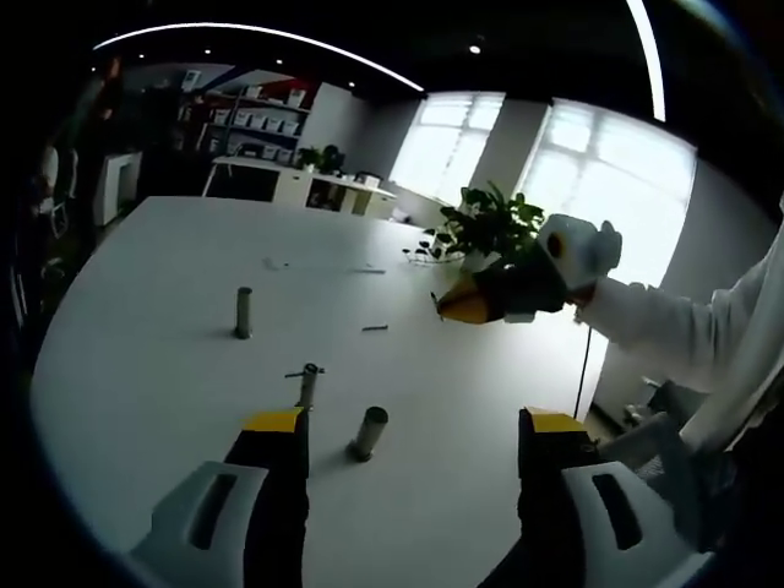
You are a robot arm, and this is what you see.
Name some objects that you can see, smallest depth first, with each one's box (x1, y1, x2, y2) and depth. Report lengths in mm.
- gray metal cylinder: [348, 407, 388, 462], 190 mm
- gray metal cylinder: [296, 363, 320, 410], 211 mm
- gray metal cylinder: [235, 287, 252, 339], 273 mm
- green potted plant: [414, 183, 544, 272], 838 mm
- white desk: [202, 157, 397, 219], 2519 mm
- green potted plant: [298, 146, 323, 173], 2820 mm
- green potted plant: [318, 145, 345, 175], 3317 mm
- white storage bin: [287, 89, 306, 108], 3556 mm

